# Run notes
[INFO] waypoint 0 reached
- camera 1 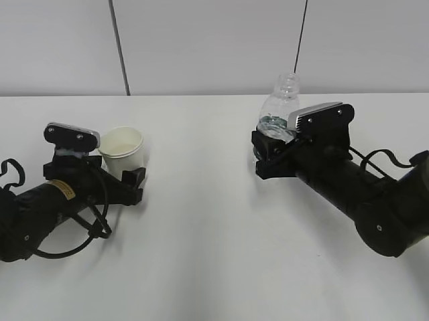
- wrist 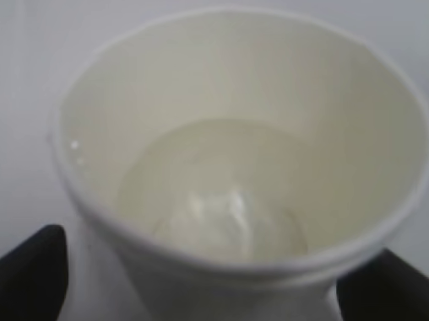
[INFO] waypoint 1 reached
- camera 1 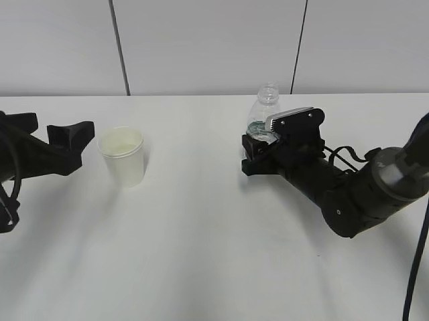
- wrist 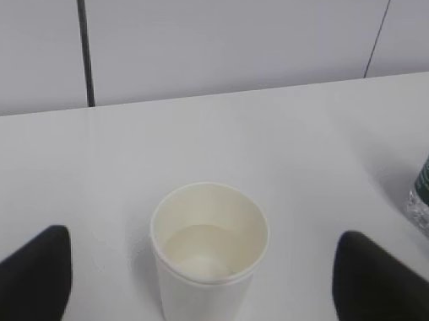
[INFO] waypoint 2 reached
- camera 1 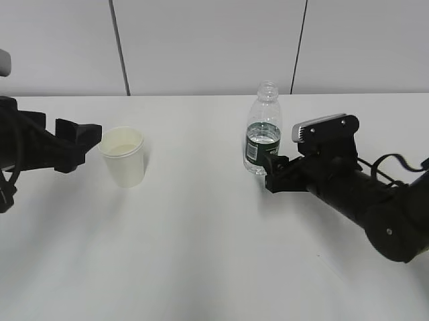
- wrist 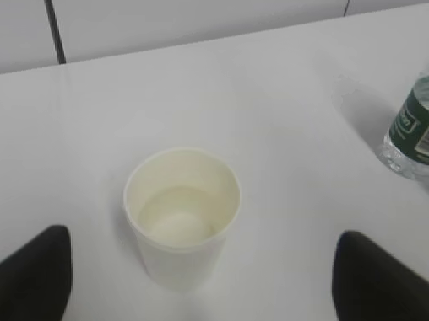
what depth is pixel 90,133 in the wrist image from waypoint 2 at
0.380m
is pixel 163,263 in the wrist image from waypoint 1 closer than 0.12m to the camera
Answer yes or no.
No
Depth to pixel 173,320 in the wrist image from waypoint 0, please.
0.135m
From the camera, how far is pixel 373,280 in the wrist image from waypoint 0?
0.093m
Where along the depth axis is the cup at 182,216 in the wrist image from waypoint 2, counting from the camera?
0.328m
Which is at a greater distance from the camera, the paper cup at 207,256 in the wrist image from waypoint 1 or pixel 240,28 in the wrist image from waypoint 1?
Pixel 240,28 in the wrist image from waypoint 1
